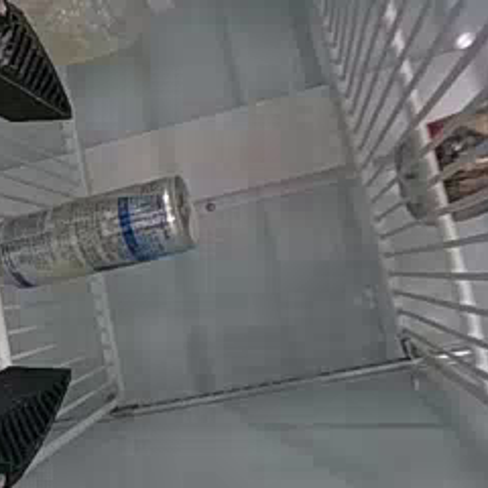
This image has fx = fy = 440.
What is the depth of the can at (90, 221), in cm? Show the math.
Physical size ≈ 4.9 cm
Edge pixels: (85, 197), (102, 268)
Apparent size = √((102 − 85)² + (268 − 197)²) = 73 px
Distance from the camera = focal length × physical size / apparent size = 440 × 4.9 / 73 = 29.5 cm
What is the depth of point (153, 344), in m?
0.463
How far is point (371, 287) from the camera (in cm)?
43.4
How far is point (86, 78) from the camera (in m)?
0.494
